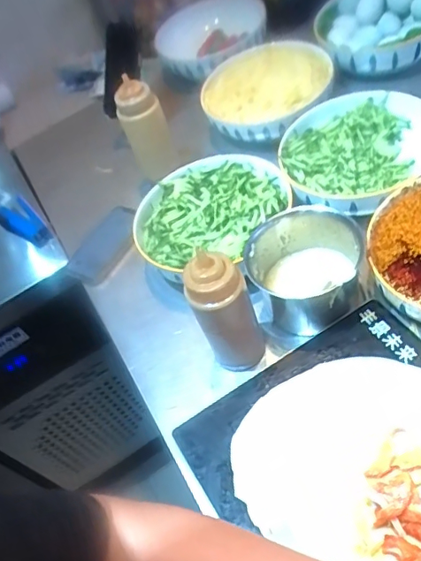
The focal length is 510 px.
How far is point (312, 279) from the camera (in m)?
0.602
